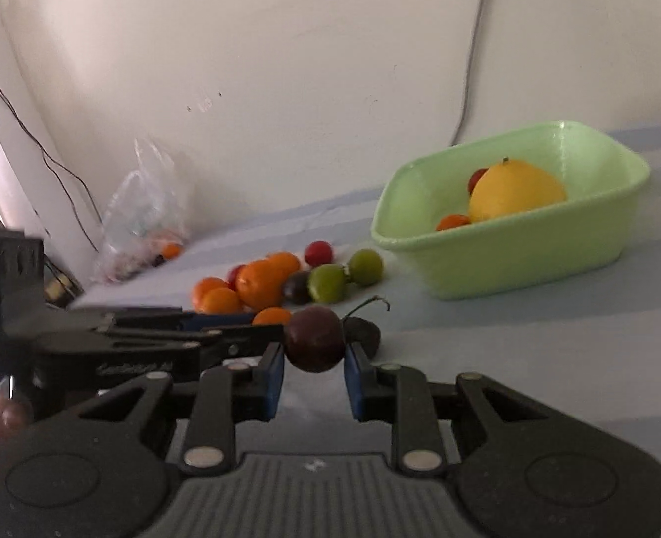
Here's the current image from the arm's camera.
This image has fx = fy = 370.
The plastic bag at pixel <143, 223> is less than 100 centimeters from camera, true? Yep
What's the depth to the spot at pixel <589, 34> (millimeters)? 277 millimeters from the camera.
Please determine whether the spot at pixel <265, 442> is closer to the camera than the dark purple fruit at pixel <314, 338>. Nope
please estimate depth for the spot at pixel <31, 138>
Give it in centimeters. Somewhere near 68.7 centimeters.
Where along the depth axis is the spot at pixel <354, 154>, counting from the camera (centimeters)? Roughly 49.9 centimeters.
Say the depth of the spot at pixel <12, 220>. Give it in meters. Approximately 0.805 meters.
